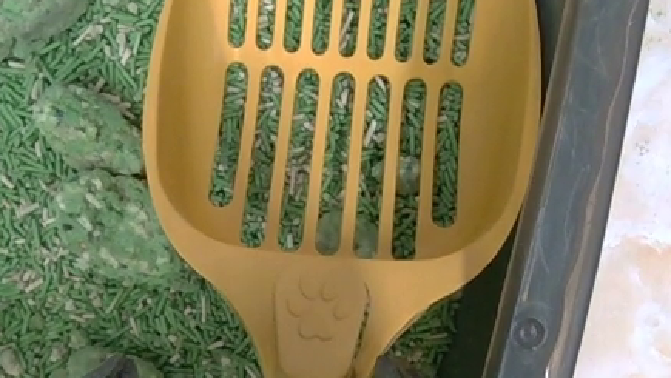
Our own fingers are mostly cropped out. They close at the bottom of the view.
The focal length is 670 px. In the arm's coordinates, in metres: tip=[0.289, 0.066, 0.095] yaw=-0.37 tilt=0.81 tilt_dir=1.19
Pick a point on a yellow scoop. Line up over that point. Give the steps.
Yellow scoop: pixel (327, 300)
Spot straight below the gripper: (258, 365)
Gap right in the picture ≈ 0.015 m
Gap up in the picture ≈ 0.016 m
Picture right, in the arm's axes = (cos(yaw), sin(yaw)) = (cos(-0.37), sin(-0.37)) = (0.932, -0.362)
Picture up, in the arm's axes = (-sin(yaw), cos(yaw)) = (0.362, 0.932)
Move = gap right * picture right + gap up * picture up = 0.015 * (0.932, -0.362) + 0.016 * (0.362, 0.932) = (0.020, 0.009) m
Goal = tip + move = (0.289, 0.066) + (0.020, 0.009) = (0.309, 0.075) m
Length of the move = sqrt(0.020^2 + 0.009^2) = 0.022 m
Lined up to begin with (within 0.02 m)? 0.022 >= 0.02, so no
